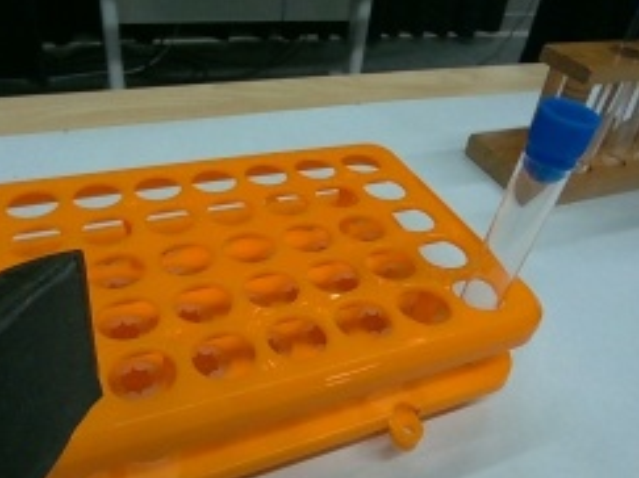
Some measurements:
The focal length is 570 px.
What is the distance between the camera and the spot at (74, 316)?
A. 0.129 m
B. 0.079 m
B. 0.079 m
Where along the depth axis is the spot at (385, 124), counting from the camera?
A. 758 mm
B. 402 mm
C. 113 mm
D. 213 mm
B. 402 mm
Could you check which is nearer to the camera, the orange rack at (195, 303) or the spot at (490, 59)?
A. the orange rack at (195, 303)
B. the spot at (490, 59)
A. the orange rack at (195, 303)
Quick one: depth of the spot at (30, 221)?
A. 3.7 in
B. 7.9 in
B. 7.9 in
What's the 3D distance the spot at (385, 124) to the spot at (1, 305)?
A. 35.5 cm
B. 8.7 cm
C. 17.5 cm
A. 35.5 cm
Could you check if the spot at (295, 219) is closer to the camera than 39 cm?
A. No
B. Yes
B. Yes
